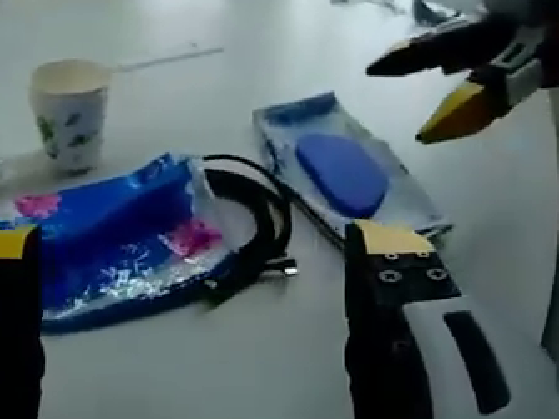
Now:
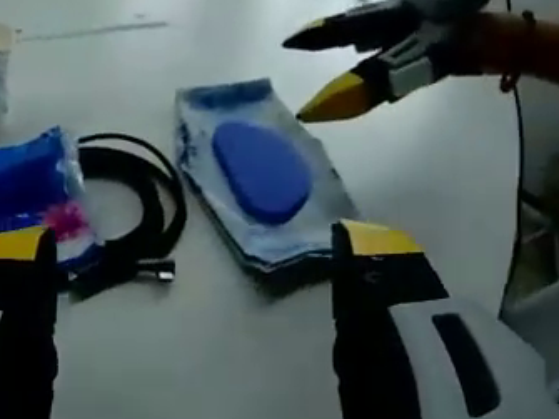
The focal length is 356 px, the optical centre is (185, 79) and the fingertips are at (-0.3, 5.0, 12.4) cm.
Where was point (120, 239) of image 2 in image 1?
[245, 246]
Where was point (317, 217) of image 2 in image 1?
[400, 210]
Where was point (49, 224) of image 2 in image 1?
[180, 242]
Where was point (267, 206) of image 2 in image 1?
[356, 204]
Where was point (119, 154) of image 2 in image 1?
[225, 174]
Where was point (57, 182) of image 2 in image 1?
[185, 204]
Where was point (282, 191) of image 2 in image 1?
[365, 190]
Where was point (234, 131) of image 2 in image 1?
[312, 142]
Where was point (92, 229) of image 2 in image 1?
[224, 240]
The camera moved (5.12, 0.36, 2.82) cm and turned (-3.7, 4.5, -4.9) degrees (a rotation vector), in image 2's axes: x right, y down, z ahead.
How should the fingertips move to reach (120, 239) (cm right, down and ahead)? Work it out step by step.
Match in image 1: (245, 246)
Lens distortion: too large to triangulate
Estimated depth: about 18.8 cm
Right of the camera: about -3.7 cm
Down from the camera: about 9.2 cm
From the fingertips = (right, down, depth) - fingertips = (-3.7, 9.2, 18.8) - (-0.3, 5.0, 12.4) = (-3.4, 4.2, 6.4) cm
Would closing now pinch that exact spot? no
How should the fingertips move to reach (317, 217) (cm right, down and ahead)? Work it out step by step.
Match in image 1: (400, 210)
Lens distortion: too large to triangulate
Estimated depth: about 24.2 cm
Right of the camera: about 10.1 cm
Down from the camera: about 10.5 cm
From the fingertips = (right, down, depth) - fingertips = (10.1, 10.5, 24.2) - (-0.3, 5.0, 12.4) = (10.4, 5.5, 11.8) cm
Would closing now pinch that exact spot? no
